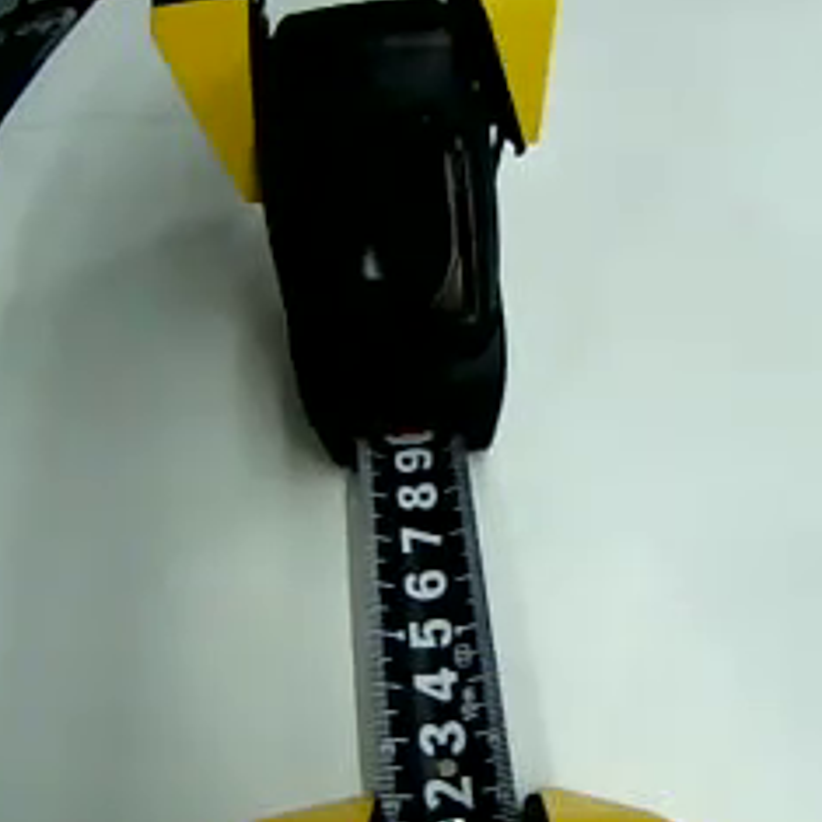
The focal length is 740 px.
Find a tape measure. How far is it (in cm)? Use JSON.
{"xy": [445, 795], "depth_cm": 11.1}
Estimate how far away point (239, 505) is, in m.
0.166
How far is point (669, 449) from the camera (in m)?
0.170
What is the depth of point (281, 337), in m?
0.196
